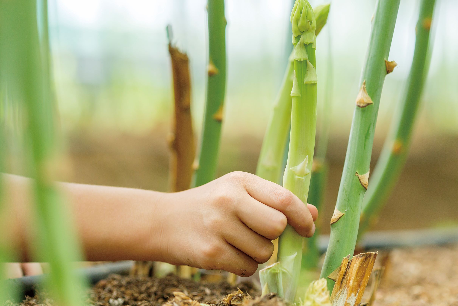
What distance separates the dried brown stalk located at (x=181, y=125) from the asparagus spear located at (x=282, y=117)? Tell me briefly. About 10.0 centimeters apart.
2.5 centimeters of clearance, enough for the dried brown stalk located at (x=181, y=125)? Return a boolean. True
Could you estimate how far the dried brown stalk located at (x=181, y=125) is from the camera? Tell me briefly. Close to 31.8 centimeters.
